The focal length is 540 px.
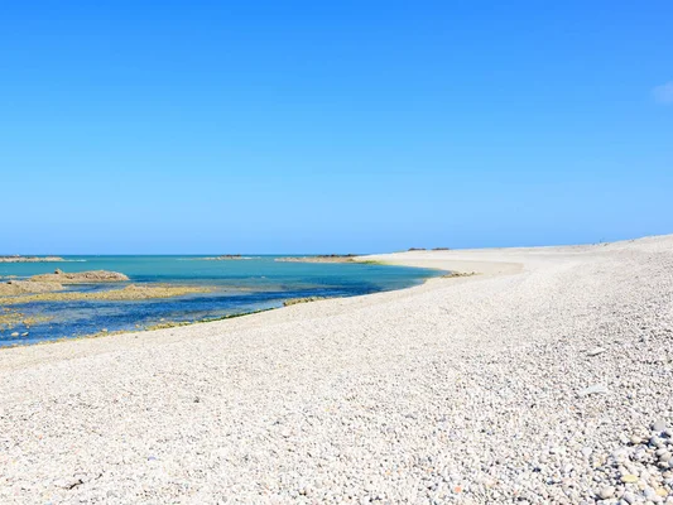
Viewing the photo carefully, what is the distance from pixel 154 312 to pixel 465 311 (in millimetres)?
17179

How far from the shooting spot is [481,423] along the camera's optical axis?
24.9ft

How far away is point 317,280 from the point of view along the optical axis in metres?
52.8

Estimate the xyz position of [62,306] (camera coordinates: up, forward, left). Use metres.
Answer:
(-3.15, 31.20, 16.04)

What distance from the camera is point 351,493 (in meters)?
6.16

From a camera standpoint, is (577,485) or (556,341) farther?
(556,341)

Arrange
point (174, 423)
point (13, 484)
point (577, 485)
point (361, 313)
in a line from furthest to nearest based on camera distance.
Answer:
point (361, 313) > point (174, 423) > point (13, 484) > point (577, 485)

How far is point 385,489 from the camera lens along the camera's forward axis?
6.17 metres

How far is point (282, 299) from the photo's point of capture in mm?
34162

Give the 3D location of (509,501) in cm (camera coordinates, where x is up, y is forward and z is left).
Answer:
(-254, 550, -176)

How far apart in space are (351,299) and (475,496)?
21889mm

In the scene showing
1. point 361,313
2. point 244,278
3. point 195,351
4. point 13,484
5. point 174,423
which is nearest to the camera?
point 13,484

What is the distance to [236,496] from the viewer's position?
631 centimetres

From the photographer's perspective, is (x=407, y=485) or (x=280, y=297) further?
(x=280, y=297)

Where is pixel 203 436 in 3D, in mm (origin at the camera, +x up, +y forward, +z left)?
(-2880, 8385, 2077)

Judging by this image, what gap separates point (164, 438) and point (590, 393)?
21.3ft

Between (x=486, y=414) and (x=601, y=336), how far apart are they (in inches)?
182

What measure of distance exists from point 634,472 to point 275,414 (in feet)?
17.5

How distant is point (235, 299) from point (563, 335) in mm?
25621

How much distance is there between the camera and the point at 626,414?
6.88 meters

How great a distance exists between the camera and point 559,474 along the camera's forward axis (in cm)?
580

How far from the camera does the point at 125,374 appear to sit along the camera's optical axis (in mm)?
12398

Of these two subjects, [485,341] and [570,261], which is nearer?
[485,341]
